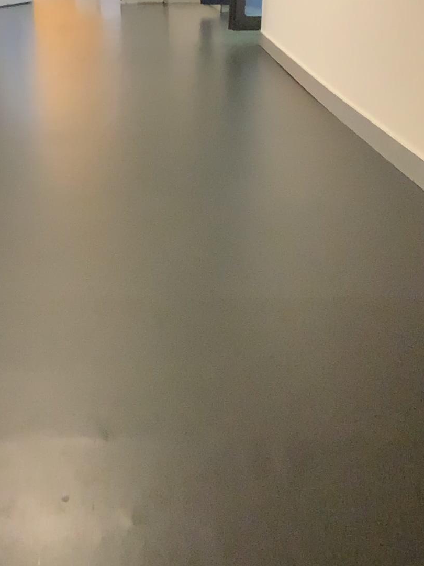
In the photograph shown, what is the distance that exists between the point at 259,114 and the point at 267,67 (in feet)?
3.75

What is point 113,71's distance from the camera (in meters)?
4.14

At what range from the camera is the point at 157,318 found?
62.5 inches

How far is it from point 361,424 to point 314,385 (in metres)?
0.13

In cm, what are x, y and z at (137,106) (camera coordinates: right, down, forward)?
(-30, -72, 338)

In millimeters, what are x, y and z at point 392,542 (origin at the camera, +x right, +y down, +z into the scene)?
(215, 309, 1043)

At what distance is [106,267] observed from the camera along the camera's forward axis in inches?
71.4

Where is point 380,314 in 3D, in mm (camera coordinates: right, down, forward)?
(322, 59, 1636)

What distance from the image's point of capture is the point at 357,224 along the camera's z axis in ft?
6.95

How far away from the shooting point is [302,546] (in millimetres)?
1027

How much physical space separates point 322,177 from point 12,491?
165 centimetres

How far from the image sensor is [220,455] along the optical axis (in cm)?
119

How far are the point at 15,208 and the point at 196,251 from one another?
55cm

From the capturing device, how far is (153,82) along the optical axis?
12.7 ft

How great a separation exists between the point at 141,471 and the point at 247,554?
0.67 ft

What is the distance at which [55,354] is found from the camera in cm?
144

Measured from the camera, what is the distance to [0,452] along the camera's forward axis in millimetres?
1171
